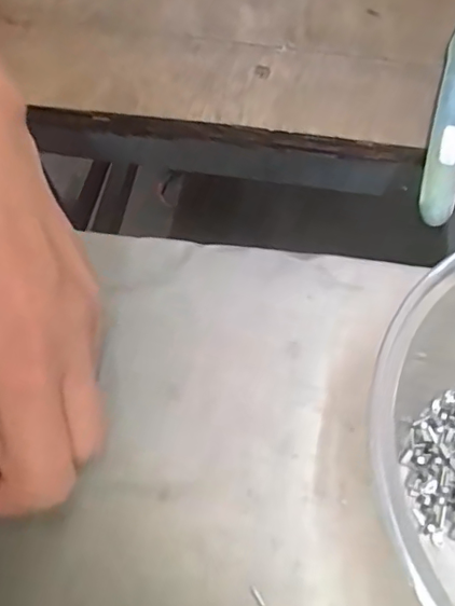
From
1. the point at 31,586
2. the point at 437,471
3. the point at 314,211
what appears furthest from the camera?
the point at 314,211

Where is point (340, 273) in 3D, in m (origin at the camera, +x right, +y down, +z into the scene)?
(0.049, -0.013, 0.269)

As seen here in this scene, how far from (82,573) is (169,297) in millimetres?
105

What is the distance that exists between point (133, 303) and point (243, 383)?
0.182ft

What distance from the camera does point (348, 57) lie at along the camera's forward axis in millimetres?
279

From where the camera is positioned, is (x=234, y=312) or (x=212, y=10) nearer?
(x=234, y=312)

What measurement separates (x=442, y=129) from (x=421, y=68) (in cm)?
4.5

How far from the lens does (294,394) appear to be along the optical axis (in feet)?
0.78

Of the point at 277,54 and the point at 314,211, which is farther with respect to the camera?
the point at 314,211

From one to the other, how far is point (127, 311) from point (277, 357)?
63 millimetres

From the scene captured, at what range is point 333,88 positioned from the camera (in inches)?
10.73

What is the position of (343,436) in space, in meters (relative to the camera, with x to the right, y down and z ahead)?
(0.043, 0.049, 0.234)

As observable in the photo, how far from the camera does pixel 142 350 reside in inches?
9.61

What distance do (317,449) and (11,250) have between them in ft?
0.42

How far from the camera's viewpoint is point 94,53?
286mm

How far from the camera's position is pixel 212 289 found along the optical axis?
0.863 ft

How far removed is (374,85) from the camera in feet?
0.90

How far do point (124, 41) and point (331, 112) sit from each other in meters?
0.11

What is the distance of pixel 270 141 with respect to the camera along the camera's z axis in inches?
10.61

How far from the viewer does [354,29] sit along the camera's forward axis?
0.29 meters

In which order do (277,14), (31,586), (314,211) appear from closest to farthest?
(31,586) < (277,14) < (314,211)

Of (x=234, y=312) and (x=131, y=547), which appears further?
(x=234, y=312)

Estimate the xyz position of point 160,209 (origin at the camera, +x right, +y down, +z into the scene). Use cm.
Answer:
(-4.0, -5.6, 36.3)
